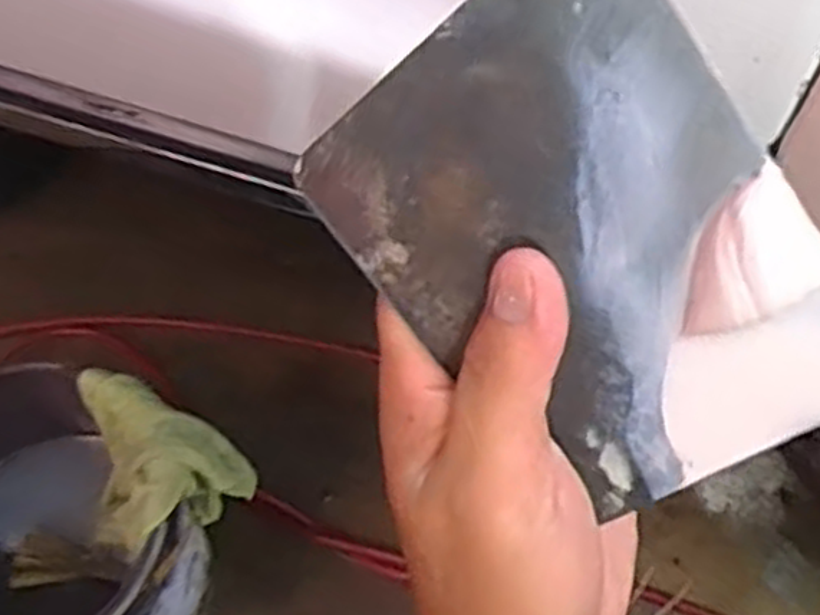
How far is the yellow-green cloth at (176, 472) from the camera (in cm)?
81.0
